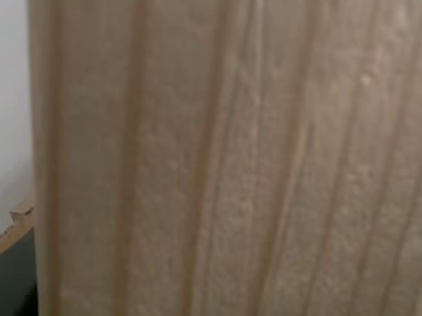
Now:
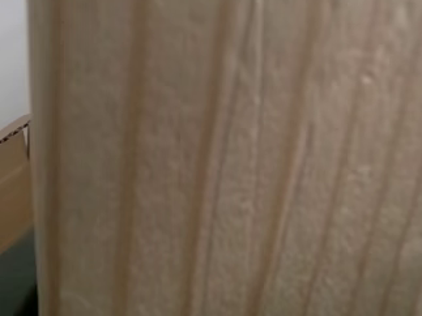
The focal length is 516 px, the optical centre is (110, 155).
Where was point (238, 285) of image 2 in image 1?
moved
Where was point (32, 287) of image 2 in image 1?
on the gripper
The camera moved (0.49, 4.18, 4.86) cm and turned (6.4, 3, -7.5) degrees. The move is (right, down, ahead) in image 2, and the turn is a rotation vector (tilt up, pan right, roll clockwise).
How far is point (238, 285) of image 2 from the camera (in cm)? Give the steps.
Match in image 1: it moved, so can't triangulate
Depth ≈ 5.4 cm
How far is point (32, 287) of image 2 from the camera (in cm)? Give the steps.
Match in image 1: it moves with the camera, so can't triangulate
Depth ≈ 7.2 cm
